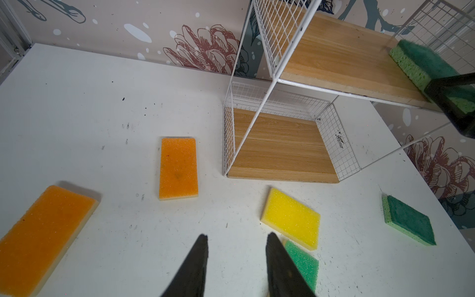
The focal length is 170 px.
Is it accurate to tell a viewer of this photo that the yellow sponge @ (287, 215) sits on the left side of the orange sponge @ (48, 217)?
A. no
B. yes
A
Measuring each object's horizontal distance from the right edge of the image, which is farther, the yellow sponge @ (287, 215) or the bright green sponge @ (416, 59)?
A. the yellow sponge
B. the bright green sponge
A
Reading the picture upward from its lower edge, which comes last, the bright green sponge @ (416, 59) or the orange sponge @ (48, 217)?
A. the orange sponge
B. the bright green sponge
B
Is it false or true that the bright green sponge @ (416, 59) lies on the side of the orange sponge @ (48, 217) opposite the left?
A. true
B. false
A
